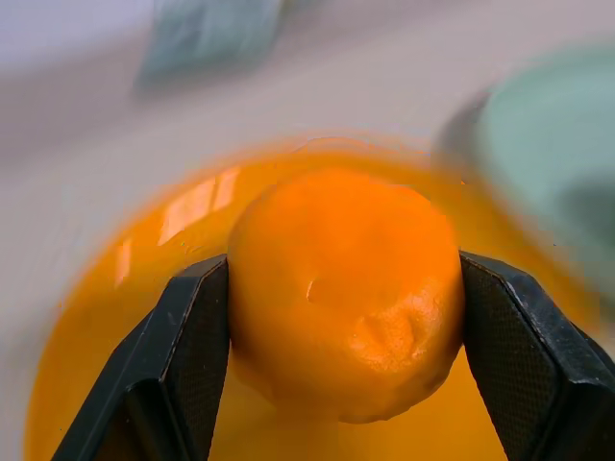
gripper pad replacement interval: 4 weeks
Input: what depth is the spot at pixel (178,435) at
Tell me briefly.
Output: Roughly 63 mm from the viewpoint.
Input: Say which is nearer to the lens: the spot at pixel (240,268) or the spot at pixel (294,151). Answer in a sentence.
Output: The spot at pixel (240,268) is closest.
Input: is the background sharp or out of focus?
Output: out of focus
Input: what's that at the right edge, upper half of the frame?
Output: It's a blurry, pale green round item, possibly a plate or dish.
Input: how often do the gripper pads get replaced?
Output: every 4 weeks
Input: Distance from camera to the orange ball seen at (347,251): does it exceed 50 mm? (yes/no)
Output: Yes
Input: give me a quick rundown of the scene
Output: A gripper with two dark jaws has a lumpy, roundish orange object between them. Below it is a shiny orange round surface, like a plate, on a pale tabletop. A pale green round item and another blurry greenish item sit in the background.
